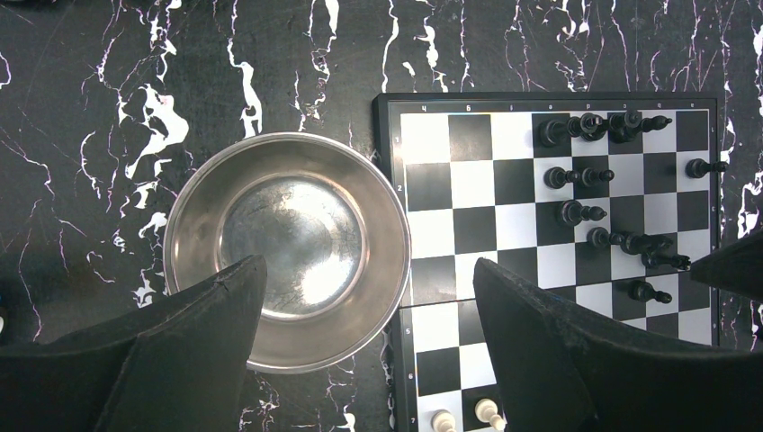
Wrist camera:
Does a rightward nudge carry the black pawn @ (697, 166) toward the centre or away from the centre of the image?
Away from the centre
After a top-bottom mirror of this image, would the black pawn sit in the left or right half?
Right
